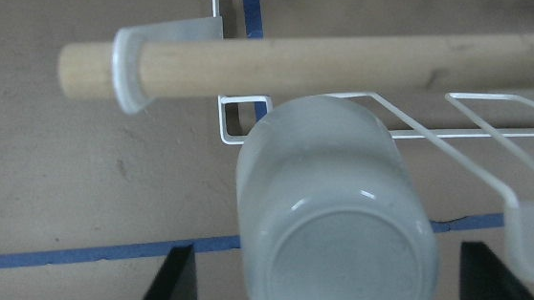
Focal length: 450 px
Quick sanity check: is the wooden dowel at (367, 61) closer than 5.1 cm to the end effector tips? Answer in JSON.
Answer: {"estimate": false}
